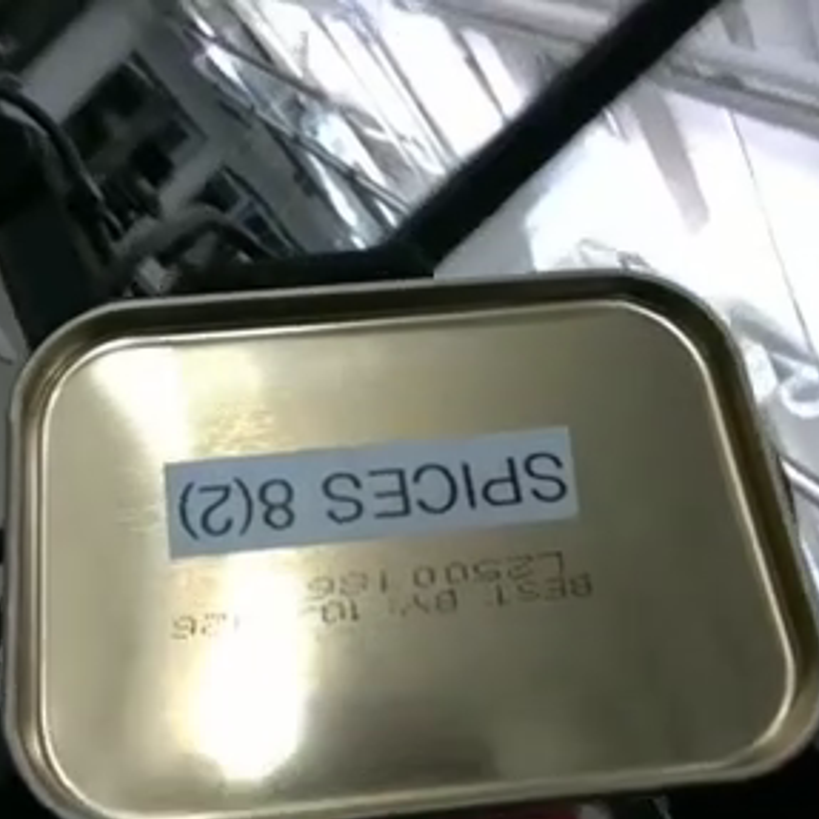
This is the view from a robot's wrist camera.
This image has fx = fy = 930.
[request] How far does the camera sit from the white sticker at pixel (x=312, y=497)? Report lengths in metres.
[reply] Around 0.073m.
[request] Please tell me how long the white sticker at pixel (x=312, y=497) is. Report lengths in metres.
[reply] Around 0.033m, longest side.
